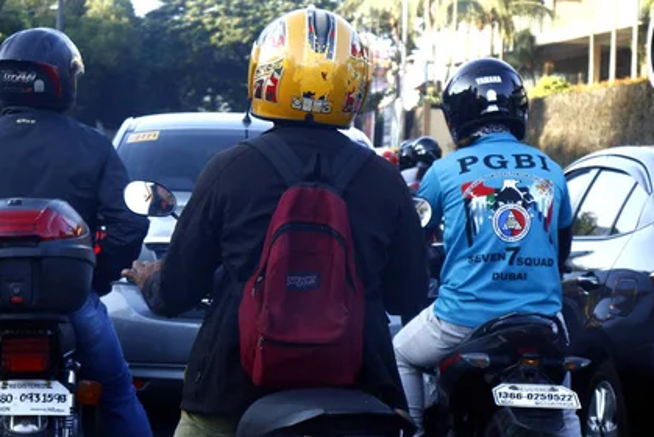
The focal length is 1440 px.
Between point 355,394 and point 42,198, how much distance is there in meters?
1.72

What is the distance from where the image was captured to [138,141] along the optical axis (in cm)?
841

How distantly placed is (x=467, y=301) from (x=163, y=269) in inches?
61.9

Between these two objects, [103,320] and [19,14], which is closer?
[103,320]

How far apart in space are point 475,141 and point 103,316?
4.57 ft

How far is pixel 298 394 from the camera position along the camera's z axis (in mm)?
3034

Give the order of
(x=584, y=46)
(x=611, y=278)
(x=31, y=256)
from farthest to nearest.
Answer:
(x=584, y=46) > (x=611, y=278) > (x=31, y=256)

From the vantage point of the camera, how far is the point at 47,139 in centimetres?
477

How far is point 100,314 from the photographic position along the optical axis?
189 inches

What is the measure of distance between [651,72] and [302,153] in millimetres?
33094

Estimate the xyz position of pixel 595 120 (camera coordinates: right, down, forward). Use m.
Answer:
(7.45, -2.70, 40.30)

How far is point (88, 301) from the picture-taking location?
4.75m

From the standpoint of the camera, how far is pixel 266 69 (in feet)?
11.4

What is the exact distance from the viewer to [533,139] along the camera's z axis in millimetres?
48317

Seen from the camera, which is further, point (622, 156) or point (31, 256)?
point (622, 156)

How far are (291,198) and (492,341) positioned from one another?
1460mm

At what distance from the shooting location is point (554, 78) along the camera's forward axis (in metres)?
51.3

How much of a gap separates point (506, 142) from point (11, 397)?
1.85m

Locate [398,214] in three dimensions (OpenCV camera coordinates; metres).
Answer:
(0.17, -0.01, 3.42)

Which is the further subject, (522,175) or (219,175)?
(522,175)

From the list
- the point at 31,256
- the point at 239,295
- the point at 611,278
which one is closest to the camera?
the point at 239,295

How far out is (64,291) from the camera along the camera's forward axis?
13.8ft

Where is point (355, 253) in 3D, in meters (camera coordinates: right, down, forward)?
(0.06, 0.08, 3.33)
